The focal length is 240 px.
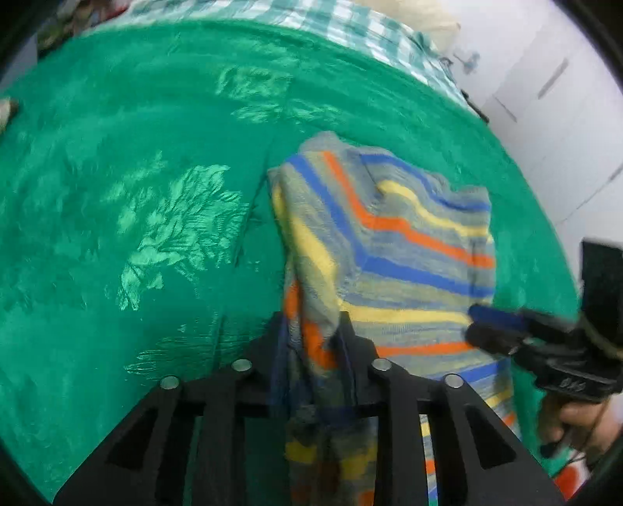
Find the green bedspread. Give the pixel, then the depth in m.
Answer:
[156,156], 0.133 m

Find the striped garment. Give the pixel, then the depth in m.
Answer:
(393,249), 0.140 m

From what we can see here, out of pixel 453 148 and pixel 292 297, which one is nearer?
pixel 292 297

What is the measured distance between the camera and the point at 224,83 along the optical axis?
19.7cm

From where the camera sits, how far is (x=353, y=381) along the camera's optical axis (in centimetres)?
6.8

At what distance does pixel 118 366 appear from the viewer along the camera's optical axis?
78 millimetres

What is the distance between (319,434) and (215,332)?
6.9 centimetres

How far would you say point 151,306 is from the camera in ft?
0.321

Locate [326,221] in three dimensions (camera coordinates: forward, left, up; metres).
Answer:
(0.130, -0.010, 0.019)

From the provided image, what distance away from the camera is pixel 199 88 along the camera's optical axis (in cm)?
18.2

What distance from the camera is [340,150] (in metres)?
0.171

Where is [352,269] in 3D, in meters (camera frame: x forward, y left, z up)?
(0.127, -0.024, -0.007)

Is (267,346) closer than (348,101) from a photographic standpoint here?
Yes

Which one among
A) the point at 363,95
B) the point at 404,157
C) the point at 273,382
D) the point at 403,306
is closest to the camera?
the point at 273,382

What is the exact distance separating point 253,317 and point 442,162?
1.026ft

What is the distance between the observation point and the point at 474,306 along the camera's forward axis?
0.153m

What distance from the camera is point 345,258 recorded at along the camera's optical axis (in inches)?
4.98

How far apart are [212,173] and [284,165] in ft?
0.160

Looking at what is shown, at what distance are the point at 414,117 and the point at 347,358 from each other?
404 millimetres
